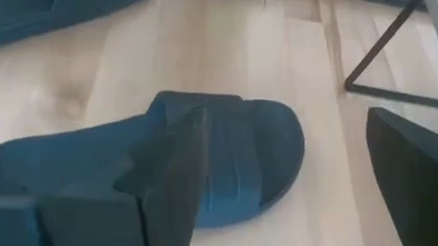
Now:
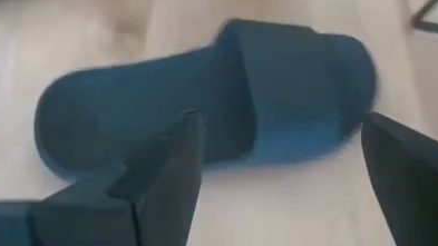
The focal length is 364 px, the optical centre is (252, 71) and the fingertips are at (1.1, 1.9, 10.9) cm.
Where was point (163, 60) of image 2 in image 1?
[101, 128]
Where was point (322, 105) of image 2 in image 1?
[244, 171]
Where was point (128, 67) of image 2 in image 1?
[66, 134]
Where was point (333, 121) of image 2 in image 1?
[255, 188]
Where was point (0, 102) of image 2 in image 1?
out of view
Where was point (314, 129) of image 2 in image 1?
[235, 196]
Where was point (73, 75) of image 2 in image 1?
[9, 142]
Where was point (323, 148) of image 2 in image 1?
[244, 215]
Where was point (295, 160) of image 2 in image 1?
[218, 225]
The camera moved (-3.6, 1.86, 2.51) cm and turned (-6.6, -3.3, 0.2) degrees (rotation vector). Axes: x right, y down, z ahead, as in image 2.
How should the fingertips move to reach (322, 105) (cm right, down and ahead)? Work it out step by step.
Match in image 1: (244, 171)
Lens distortion: small
With the camera's turn undone = (244, 171) rotated by (6.6, 3.3, -0.2) degrees = (265, 127)
Shift in x = 265 - 322 = -57 px
Pixels from centre = 265 - 252 = 13 px
Depth = (focal length * move right - pixels from centre * move ahead) / shift = (364 * (-3.6) - 13 * 2.51) / (-57) = (-1310.4 - 32.63) / (-57) = -1343.03 / (-57) = 23.6 cm
Right of the camera = (x - centre x) * depth / focal length = (322 - 252) * 23.6 / 364 = 4.5 cm
Down from the camera = (y - centre y) * depth / focal length = (105 - 71) * 23.6 / 364 = 2.2 cm
From the fingertips = (right, down, depth) - fingertips = (4.5, 2.2, 23.6) - (1.1, 1.9, 10.9) = (3.4, 0.3, 12.7) cm
Between the fingers? no
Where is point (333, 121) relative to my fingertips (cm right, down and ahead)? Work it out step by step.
Match in image 1: (255, 188)
Lens distortion: small
With the camera's turn undone = (255, 188) rotated by (6.6, 3.3, -0.2) degrees = (276, 143)
Shift in x = 276 - 333 = -57 px
Pixels from centre = 276 - 252 = 24 px
Depth = (focal length * move right - pixels from centre * move ahead) / shift = (364 * (-3.6) - 24 * 2.51) / (-57) = (-1310.4 - 60.24) / (-57) = -1370.64 / (-57) = 24.0 cm
Right of the camera = (x - centre x) * depth / focal length = (333 - 252) * 24.0 / 364 = 5.3 cm
Down from the camera = (y - centre y) * depth / focal length = (121 - 71) * 24.0 / 364 = 3.3 cm
From the fingertips = (right, down, depth) - fingertips = (5.3, 3.3, 24.0) - (1.1, 1.9, 10.9) = (4.2, 1.4, 13.1) cm
Between the fingers? no
